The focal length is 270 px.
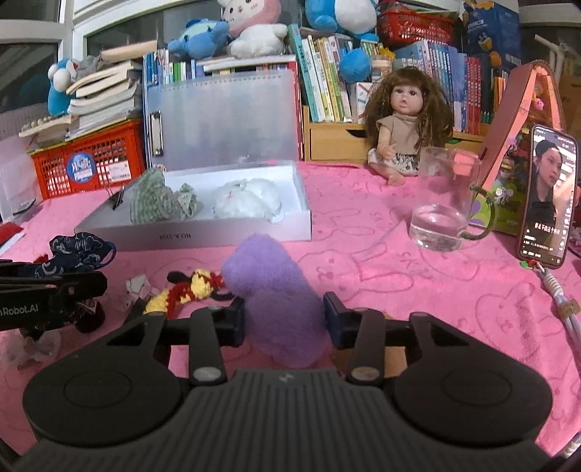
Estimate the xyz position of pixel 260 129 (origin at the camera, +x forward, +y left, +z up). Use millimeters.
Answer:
(537, 57, 214)

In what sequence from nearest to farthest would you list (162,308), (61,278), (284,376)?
1. (284,376)
2. (61,278)
3. (162,308)

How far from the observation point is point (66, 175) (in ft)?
1.717

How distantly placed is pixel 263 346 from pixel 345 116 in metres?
0.585

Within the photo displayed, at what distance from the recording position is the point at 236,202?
0.993ft

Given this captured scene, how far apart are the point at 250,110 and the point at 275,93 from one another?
6.4cm

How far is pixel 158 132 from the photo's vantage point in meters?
0.501

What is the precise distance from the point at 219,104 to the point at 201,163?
133 millimetres

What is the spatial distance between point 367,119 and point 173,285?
48.8 cm

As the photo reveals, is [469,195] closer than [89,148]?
Yes

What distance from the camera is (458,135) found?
0.539 meters

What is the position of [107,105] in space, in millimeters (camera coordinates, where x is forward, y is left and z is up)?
(454, 400, 282)

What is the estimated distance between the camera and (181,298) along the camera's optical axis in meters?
0.198

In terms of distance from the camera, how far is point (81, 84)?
16.34 inches

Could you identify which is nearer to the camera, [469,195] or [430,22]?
[469,195]

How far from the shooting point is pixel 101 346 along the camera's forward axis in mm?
58

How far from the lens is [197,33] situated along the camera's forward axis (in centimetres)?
48.5

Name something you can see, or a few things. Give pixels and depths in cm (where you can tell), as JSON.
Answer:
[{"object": "phone", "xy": [548, 196]}, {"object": "glass mug", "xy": [445, 207]}, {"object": "small crumpled paper", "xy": [135, 286], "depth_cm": 20.0}, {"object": "doll", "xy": [401, 123], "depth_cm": 46.7}, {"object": "purple plush toy", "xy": [275, 290], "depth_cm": 12.9}]
